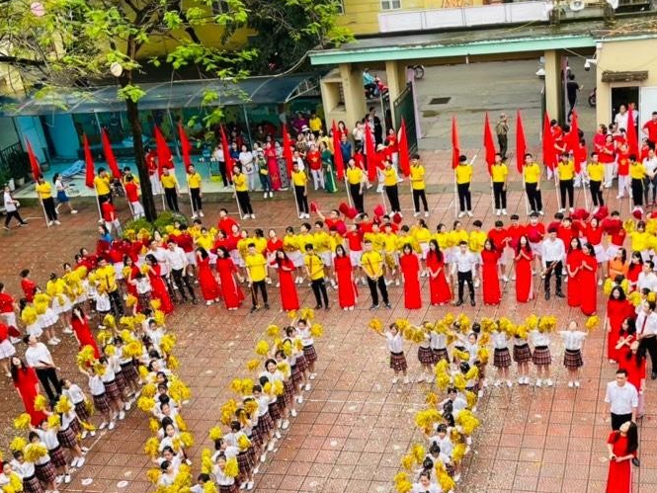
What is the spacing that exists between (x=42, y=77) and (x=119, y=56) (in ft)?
10.3

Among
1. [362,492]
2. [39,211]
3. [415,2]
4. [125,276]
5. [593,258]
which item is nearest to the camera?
[362,492]

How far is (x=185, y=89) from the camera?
23.8 metres

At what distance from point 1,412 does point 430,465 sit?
7505 millimetres

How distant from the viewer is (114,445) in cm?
1231

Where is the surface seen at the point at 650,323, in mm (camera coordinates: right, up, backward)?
(4159, -990, -11280)

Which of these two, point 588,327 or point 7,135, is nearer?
point 588,327

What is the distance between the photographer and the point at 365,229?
15.3 m

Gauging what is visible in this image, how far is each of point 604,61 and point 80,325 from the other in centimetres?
1199

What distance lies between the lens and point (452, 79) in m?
30.4

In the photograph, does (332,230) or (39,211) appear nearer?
(332,230)

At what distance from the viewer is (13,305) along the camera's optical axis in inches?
613

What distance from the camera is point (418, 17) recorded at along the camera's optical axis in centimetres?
2269

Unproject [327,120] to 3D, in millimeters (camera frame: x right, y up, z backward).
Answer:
(-5, 3076, -22270)

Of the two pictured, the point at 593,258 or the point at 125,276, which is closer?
the point at 593,258

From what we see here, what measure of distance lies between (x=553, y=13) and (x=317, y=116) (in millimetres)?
6260

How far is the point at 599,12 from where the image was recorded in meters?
24.7

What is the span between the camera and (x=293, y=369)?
12442 mm

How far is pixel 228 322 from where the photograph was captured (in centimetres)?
1543

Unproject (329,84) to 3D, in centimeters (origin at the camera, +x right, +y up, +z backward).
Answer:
(4, 388, -2196)

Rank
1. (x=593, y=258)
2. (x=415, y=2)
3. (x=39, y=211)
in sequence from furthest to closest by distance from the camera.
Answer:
(x=415, y=2)
(x=39, y=211)
(x=593, y=258)

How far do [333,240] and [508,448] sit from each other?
17.7 feet

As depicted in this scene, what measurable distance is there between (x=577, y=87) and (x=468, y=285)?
1171 centimetres
